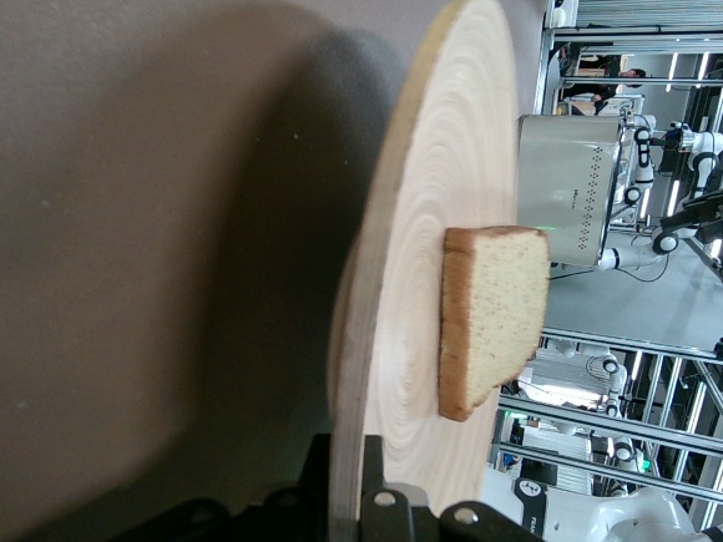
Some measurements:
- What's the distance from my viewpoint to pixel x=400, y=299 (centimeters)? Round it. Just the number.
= 20
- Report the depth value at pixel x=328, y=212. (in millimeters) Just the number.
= 210
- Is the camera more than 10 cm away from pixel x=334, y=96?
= yes
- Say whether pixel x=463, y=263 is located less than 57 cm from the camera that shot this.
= yes
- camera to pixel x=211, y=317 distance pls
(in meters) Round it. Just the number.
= 0.14
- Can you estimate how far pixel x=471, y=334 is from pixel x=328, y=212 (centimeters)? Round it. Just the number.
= 10
